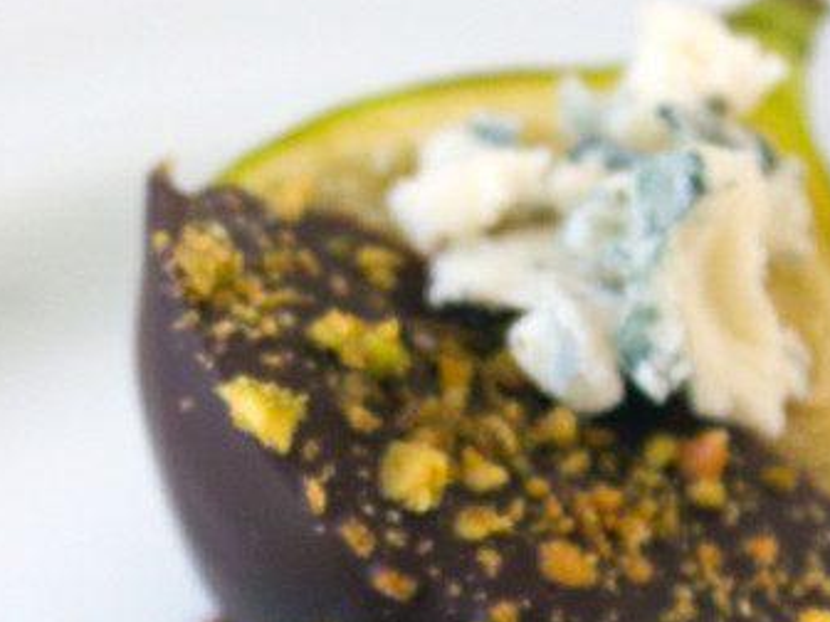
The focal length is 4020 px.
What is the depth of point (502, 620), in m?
0.20
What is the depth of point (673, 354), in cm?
20.4
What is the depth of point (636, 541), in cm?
20.3
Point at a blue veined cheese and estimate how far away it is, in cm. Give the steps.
Pixel: (631, 233)
Opposite edges: (418, 156), (809, 359)
Size in the image = √((809 − 418)² + (359 − 156)²) = 441 px
True size ≈ 2.3 cm
Distance from the camera = focal length × true size ÷ size in the image = 4020 × 2.3 ÷ 441 = 21.0 cm
